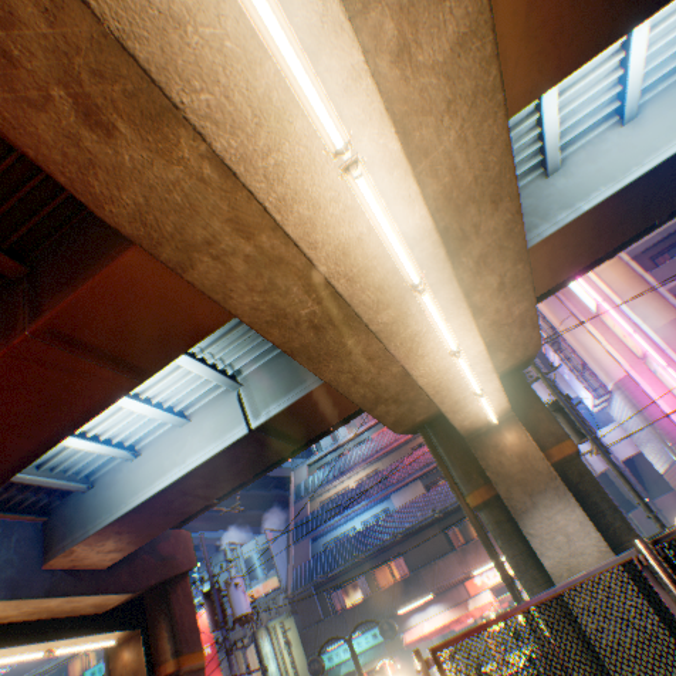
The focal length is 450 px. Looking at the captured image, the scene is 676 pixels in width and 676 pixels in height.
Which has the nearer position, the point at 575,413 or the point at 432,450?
the point at 432,450

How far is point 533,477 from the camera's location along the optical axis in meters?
11.6

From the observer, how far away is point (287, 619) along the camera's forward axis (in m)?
27.9

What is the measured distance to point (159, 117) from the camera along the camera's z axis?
437cm

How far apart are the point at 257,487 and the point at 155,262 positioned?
175 ft

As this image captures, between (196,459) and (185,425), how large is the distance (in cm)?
108

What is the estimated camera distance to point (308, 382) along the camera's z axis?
10.6m

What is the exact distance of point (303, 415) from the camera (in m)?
11.2

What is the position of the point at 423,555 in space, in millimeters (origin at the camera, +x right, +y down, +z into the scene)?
(4803, 12216, 24645)

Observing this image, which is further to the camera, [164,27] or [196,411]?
[196,411]

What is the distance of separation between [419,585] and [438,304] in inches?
821

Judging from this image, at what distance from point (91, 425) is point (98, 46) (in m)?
9.22

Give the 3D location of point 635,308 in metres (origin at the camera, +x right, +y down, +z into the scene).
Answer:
(16.28, -1.52, 25.00)

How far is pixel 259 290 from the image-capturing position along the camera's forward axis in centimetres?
636

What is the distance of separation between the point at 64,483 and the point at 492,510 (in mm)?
11345

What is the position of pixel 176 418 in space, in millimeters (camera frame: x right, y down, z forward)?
(-4072, 2059, 11388)

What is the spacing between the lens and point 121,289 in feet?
21.3

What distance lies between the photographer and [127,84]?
4.16 m

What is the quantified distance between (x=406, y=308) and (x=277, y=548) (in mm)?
28880

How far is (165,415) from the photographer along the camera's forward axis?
11.1m

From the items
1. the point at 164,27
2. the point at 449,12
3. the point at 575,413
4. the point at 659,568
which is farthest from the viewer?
the point at 575,413

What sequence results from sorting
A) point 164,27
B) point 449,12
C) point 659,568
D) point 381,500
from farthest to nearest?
point 381,500 > point 449,12 > point 659,568 > point 164,27
